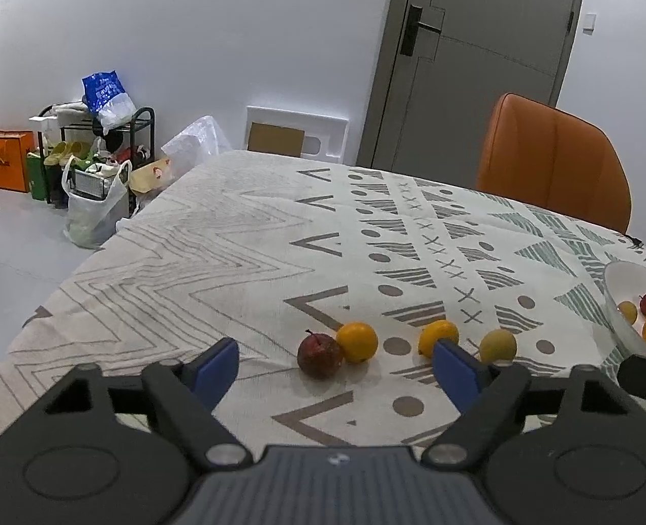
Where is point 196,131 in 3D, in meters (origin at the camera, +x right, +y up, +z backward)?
(-0.531, 0.541, -1.451)

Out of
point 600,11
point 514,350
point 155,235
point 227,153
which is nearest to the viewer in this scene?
point 514,350

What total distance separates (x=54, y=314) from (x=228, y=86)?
157.9 cm

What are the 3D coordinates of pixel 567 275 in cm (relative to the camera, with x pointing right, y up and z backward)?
(26.0, -1.6, -34.3)

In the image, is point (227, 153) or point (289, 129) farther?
point (289, 129)

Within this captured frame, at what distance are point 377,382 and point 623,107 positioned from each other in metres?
1.488

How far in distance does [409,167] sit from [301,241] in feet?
4.897

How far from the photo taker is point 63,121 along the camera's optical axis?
1.436 m

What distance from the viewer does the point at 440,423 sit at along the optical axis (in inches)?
7.44

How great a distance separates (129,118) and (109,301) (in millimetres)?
1596

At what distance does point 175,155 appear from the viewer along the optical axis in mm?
1472

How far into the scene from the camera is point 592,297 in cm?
31.6

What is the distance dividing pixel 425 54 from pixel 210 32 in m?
0.947

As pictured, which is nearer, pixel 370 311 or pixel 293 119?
pixel 370 311

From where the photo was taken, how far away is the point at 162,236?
29.0 cm

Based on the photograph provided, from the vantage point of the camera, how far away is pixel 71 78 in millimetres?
1472

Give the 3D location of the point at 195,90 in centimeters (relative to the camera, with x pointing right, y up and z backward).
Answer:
(-59.0, 78.0, -153.5)

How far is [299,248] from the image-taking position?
309 mm

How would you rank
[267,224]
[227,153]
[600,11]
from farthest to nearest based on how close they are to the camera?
[600,11] → [227,153] → [267,224]

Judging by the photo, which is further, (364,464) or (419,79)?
(419,79)

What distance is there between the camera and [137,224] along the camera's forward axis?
0.304m

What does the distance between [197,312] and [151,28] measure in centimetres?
174.1

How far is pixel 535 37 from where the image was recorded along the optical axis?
1.300 m
